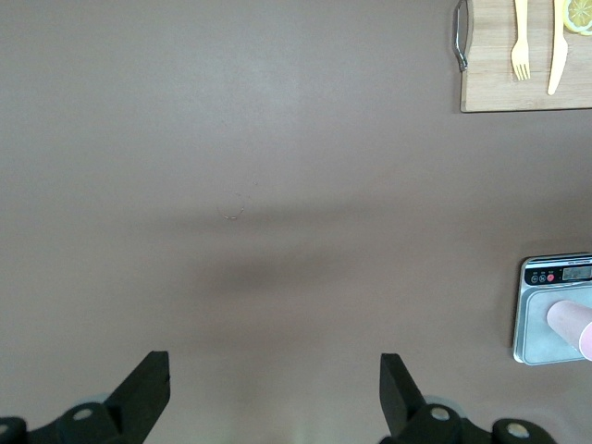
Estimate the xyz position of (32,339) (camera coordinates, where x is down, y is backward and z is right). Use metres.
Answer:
(0.185, -0.581, -0.435)

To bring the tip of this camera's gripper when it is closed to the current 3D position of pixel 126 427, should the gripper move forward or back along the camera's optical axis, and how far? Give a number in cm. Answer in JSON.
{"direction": "back", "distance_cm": 4.9}

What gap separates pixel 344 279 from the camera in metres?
0.60

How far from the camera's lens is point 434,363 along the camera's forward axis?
0.66 m

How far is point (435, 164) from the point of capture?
1.880ft

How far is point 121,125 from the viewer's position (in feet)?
1.70

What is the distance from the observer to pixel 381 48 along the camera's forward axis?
52.6cm

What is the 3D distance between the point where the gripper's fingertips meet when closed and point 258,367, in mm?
504

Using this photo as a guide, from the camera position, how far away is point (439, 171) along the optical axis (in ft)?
1.89

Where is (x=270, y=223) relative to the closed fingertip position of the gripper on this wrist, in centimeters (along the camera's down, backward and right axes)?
(-6.7, -40.7, -3.5)

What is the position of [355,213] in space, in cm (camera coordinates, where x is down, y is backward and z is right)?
(-2.1, -58.0, 9.2)

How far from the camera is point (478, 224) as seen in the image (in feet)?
1.98

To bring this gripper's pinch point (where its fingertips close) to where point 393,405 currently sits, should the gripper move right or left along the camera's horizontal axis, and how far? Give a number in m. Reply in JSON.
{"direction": "right", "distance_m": 0.044}

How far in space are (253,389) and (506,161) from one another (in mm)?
581

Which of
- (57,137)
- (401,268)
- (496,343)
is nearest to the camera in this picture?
(57,137)

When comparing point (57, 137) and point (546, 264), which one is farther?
point (546, 264)

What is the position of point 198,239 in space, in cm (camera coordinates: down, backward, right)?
(2.0, -56.8, -15.9)

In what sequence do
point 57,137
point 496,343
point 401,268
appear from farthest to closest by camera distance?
1. point 496,343
2. point 401,268
3. point 57,137

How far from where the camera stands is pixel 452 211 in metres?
0.59

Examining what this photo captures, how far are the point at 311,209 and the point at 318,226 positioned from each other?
3.0 centimetres

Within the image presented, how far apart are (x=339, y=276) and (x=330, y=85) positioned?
0.30 metres

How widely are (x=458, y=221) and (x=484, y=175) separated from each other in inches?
3.36

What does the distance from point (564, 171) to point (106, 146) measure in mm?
732

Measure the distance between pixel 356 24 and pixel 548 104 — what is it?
1.076 ft

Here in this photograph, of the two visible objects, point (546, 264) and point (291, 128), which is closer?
point (291, 128)

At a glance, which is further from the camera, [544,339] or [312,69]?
[544,339]

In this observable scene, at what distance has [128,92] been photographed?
20.09 inches
